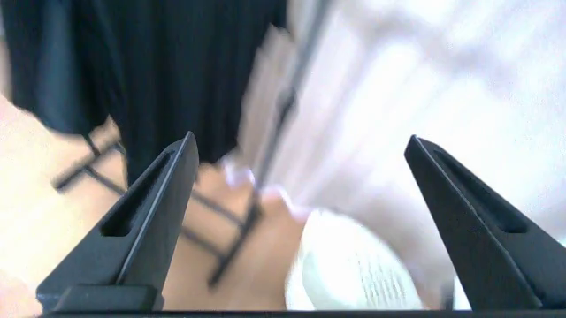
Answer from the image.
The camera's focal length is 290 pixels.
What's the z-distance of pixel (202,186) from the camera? 125 centimeters
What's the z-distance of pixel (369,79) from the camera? 81 centimeters
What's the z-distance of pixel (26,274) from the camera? 90 centimeters
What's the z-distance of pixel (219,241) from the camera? 114 centimeters
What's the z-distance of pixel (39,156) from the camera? 112 centimeters
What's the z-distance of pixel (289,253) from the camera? 120 centimeters
